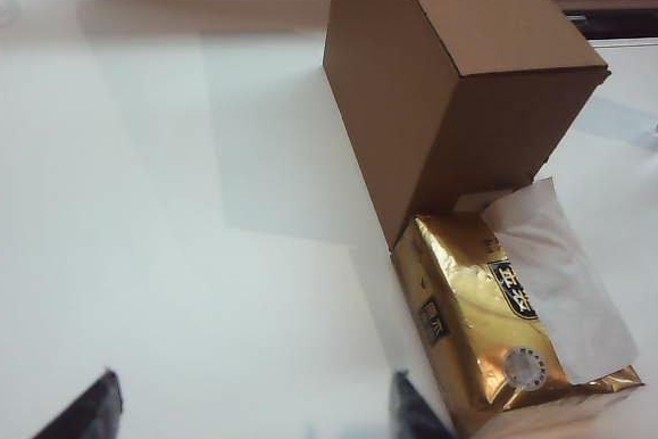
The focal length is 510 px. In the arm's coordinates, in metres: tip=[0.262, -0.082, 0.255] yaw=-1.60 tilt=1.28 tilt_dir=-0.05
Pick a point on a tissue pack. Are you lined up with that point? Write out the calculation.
Tissue pack: pixel (505, 384)
Going straight down, the gripper lands: below the picture
Error right in the picture ~ 0.134 m
Error up in the picture ~ 0.083 m
Picture right, in the arm's axes = (cos(yaw), sin(yaw)) = (cos(-1.60), sin(-1.60)) = (-0.029, -1.000)
Picture up, in the arm's axes = (-sin(yaw), cos(yaw)) = (1.000, -0.029)
Move = error right * picture right + error up * picture up = 0.134 * (-0.029, -1.000) + 0.083 * (1.000, -0.029) = (0.079, -0.136) m
Goal = tip + move = (0.262, -0.082) + (0.079, -0.136) = (0.341, -0.218) m
Length of the move = sqrt(0.079**2 + (-0.136)**2) = 0.157 m
Lined up (within 0.02 m)? 0.157 >= 0.02, so no
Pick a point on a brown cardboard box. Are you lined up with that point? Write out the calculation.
Brown cardboard box: pixel (461, 74)
Going straight down, the gripper lands: below the picture
Error right in the picture ~ 0.094 m
Error up in the picture ~ 0.193 m
Picture right, in the arm's axes = (cos(yaw), sin(yaw)) = (cos(-1.60), sin(-1.60)) = (-0.029, -1.000)
Picture up, in the arm's axes = (-sin(yaw), cos(yaw)) = (1.000, -0.029)
Move = error right * picture right + error up * picture up = 0.094 * (-0.029, -1.000) + 0.193 * (1.000, -0.029) = (0.190, -0.100) m
Goal = tip + move = (0.262, -0.082) + (0.190, -0.100) = (0.452, -0.182) m
Length of the move = sqrt(0.190**2 + (-0.100)**2) = 0.215 m
Lined up (within 0.02 m)? 0.215 >= 0.02, so no
